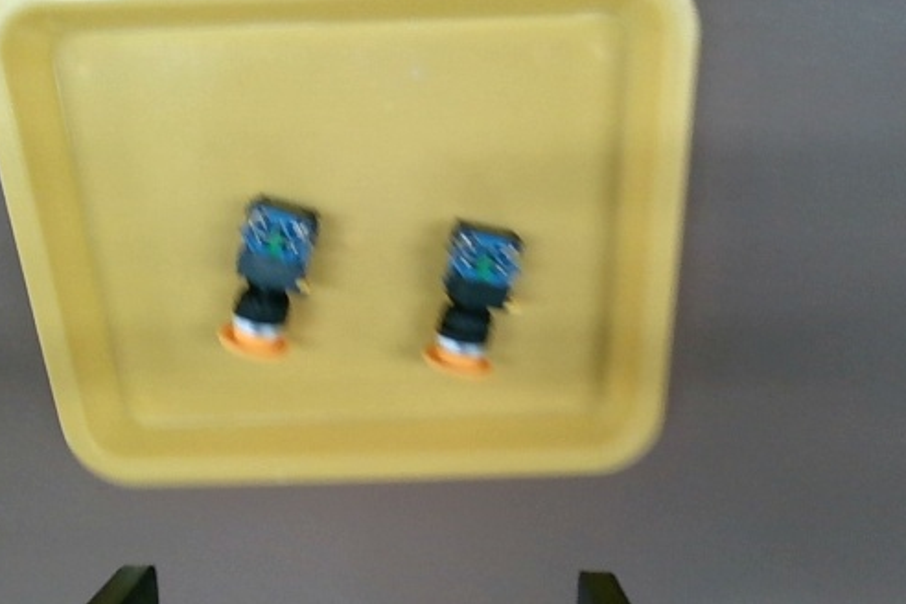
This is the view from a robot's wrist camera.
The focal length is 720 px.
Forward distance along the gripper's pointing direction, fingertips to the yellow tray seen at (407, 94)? 0.214 m ahead.
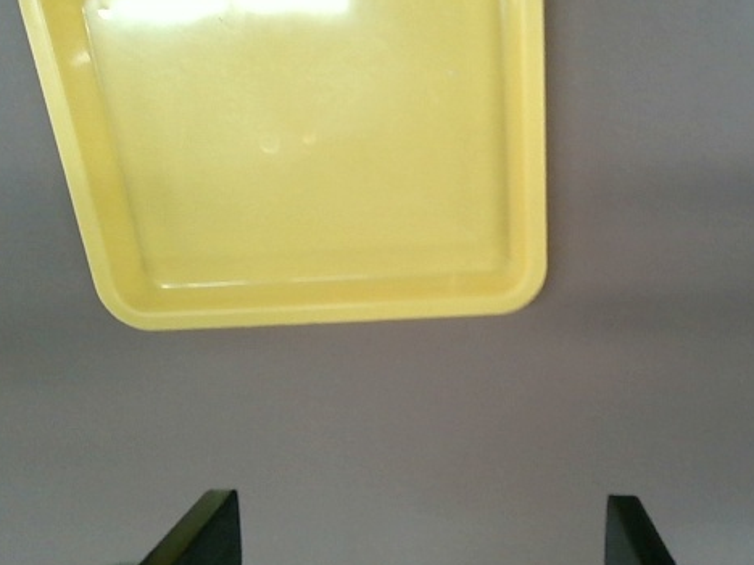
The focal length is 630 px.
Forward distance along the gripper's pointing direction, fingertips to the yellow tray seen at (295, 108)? 0.299 m ahead.
